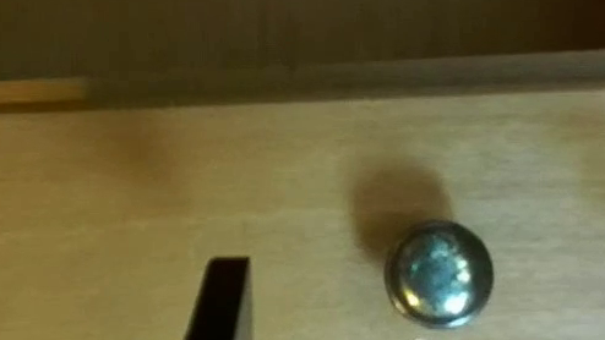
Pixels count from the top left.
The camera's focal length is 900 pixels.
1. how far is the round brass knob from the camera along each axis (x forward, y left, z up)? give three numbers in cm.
[18.9, -2.3, -2.1]
